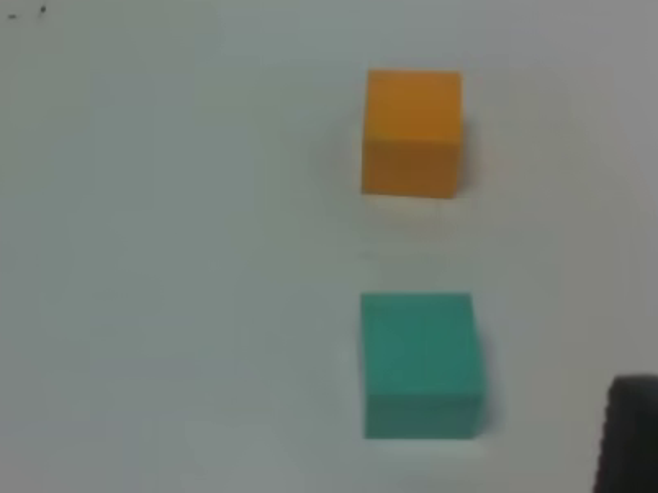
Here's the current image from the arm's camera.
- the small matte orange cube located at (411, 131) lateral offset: Right by 9 centimeters.
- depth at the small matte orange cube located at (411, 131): 41 centimeters.
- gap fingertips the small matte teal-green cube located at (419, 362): 24 centimeters.
